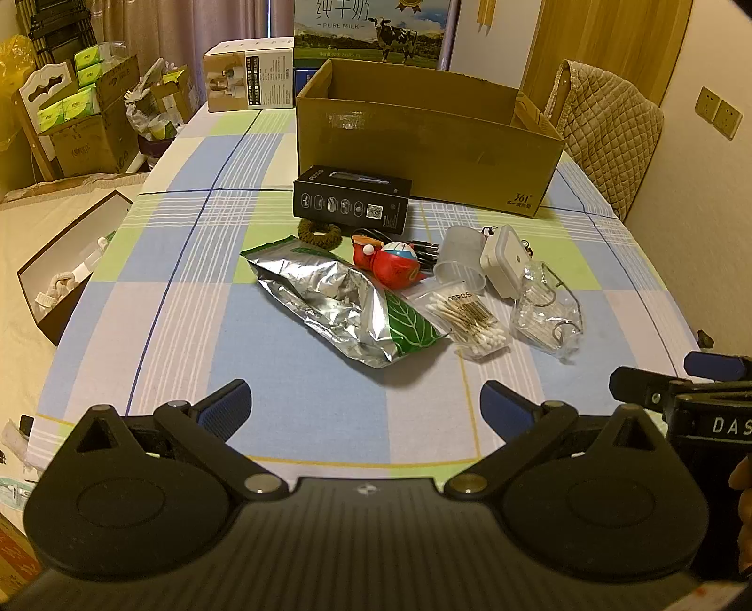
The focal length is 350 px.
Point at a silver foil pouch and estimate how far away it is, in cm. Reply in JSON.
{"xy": [372, 325], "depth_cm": 27.6}
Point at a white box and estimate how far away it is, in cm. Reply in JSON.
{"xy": [246, 75], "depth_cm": 55.2}
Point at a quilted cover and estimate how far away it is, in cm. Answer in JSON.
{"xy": [609, 128], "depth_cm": 72.6}
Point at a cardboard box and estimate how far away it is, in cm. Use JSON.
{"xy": [471, 141], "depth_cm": 37.6}
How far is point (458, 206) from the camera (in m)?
0.458
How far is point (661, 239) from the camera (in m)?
0.783
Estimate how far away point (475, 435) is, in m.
0.259
